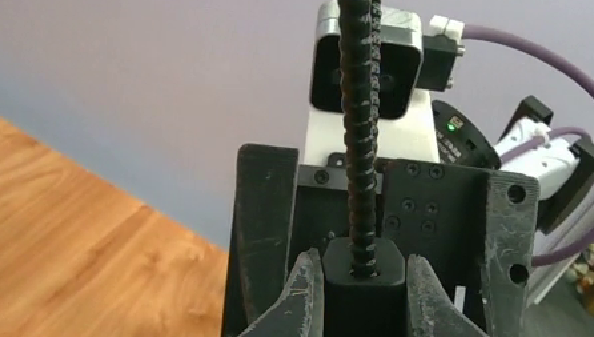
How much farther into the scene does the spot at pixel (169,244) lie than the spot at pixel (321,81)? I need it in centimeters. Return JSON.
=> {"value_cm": 54.3}
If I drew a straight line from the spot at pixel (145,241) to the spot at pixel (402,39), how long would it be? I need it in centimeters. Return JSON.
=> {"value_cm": 61.2}
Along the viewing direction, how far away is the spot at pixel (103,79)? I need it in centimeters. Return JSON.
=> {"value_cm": 86.2}
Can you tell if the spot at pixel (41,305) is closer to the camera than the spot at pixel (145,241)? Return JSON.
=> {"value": true}
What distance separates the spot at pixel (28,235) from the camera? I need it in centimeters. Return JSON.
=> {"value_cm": 67.2}
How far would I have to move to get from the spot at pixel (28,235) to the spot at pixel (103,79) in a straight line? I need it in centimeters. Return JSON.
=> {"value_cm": 27.6}
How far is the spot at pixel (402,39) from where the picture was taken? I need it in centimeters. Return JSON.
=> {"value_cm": 22.4}
